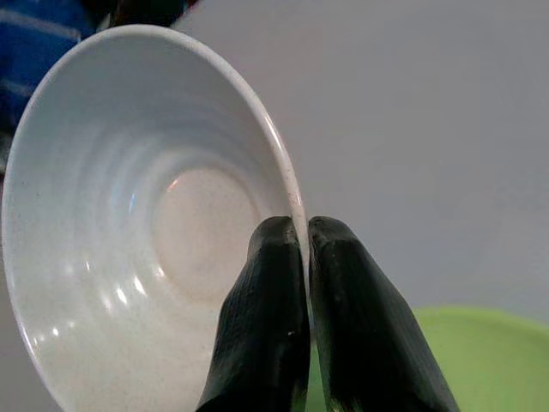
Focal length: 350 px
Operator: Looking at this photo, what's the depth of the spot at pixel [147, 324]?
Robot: Roughly 16.5 cm.
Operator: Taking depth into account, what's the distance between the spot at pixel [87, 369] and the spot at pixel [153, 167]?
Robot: Roughly 9.5 cm.
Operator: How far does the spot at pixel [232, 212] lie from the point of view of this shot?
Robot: Roughly 14.4 cm.
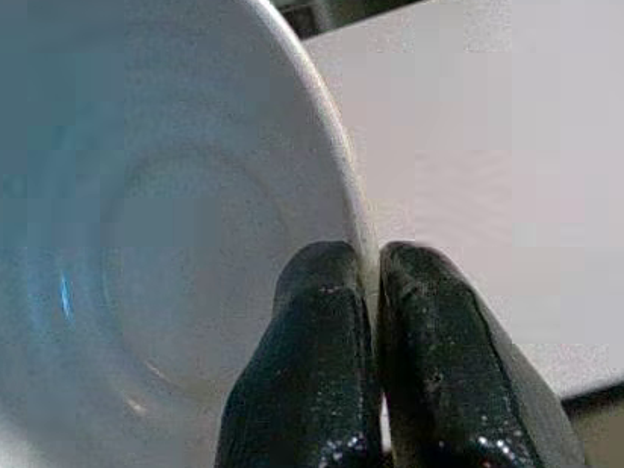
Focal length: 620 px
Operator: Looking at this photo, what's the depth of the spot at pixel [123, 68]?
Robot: Roughly 13.8 cm.
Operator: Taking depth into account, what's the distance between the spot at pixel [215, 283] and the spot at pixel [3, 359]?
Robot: Roughly 6.6 cm.
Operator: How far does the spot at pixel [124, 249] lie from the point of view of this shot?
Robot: Roughly 15.9 cm.
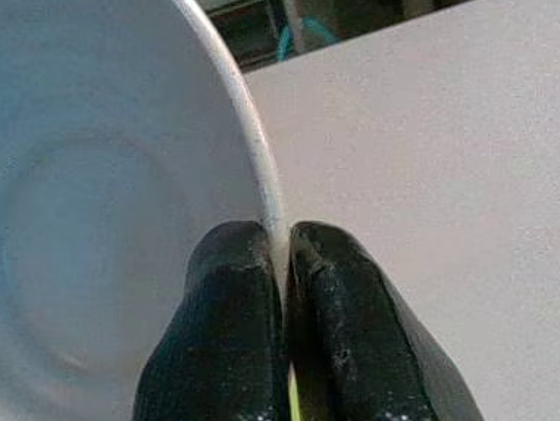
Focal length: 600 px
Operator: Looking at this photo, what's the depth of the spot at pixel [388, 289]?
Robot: Roughly 7.6 cm.
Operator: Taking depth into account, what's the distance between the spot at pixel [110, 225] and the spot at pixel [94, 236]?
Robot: Roughly 0.6 cm.
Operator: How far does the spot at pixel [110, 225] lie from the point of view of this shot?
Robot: Roughly 14.5 cm.
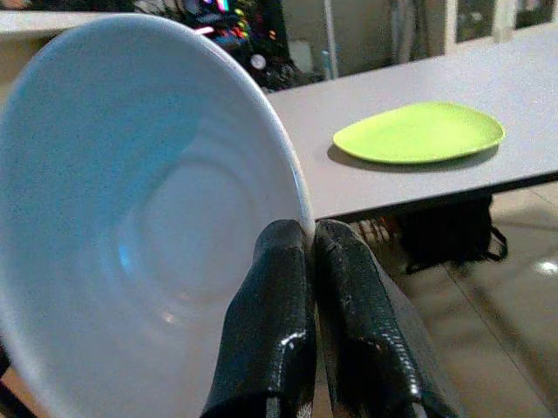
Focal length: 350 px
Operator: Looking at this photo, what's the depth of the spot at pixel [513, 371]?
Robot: Roughly 87.9 cm.
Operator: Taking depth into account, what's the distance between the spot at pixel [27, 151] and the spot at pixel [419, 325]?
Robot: Roughly 15.0 cm.
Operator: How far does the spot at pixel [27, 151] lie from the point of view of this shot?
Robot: Roughly 13.7 cm.
